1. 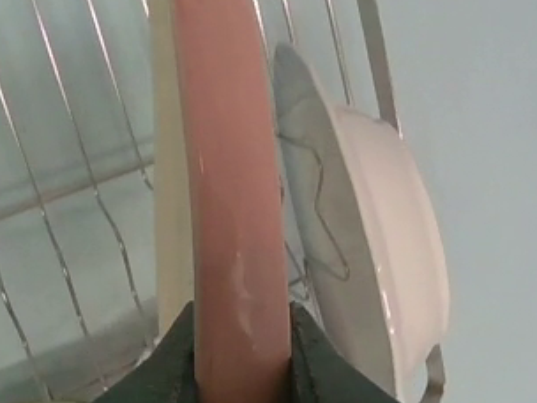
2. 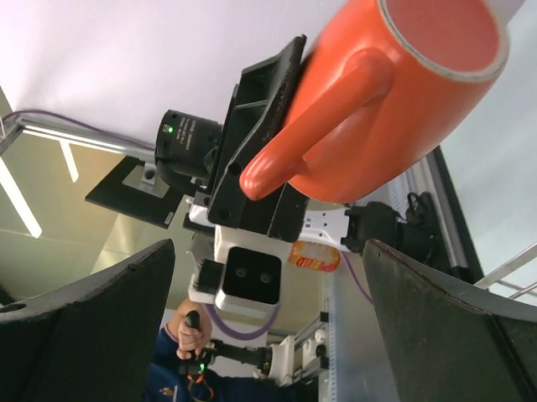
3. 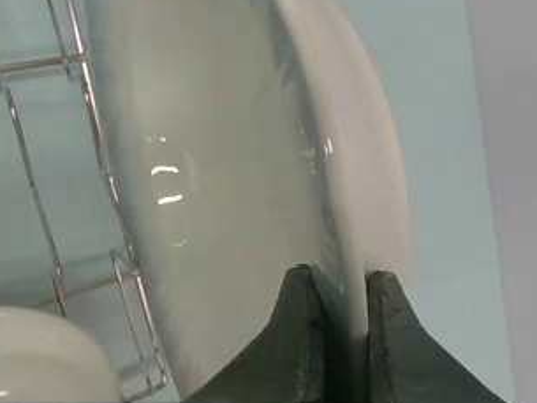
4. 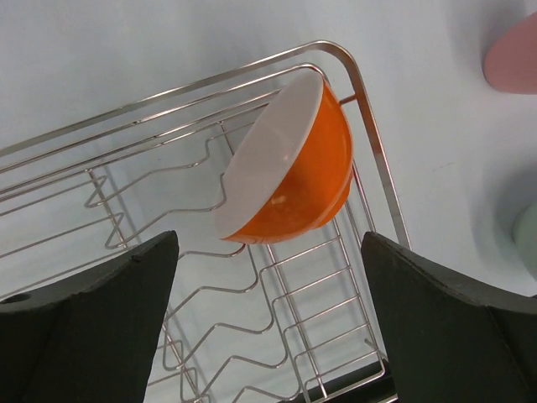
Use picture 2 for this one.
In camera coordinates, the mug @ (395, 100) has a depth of 119 mm.
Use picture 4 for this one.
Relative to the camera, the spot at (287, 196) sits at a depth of 175 mm.
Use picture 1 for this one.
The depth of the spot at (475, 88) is 552 mm.
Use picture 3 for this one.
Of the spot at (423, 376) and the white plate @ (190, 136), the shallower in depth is the spot at (423, 376).
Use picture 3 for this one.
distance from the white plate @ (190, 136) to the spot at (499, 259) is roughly 368 mm
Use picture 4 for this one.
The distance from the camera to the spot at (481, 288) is 84 mm.
